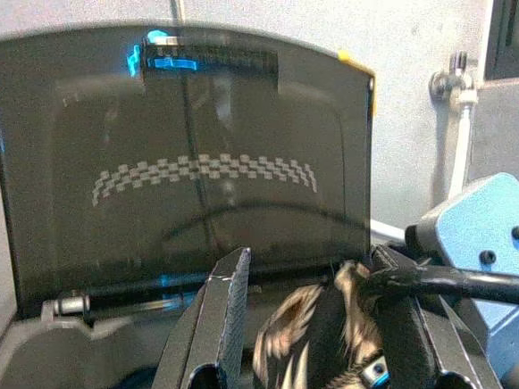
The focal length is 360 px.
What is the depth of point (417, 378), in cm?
7.2
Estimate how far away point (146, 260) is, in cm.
42.4
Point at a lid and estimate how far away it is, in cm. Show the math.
Location: (160, 149)
Endpoints: (1, 180), (371, 122)
Span in pixels = √((371 - 1)² + (180 - 122)²) = 375 px
Real span ≈ 43.1 cm
Distance = focal length × real span / span in pixels = 360 × 43.1 / 375 = 41.4 cm
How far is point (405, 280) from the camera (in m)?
0.080
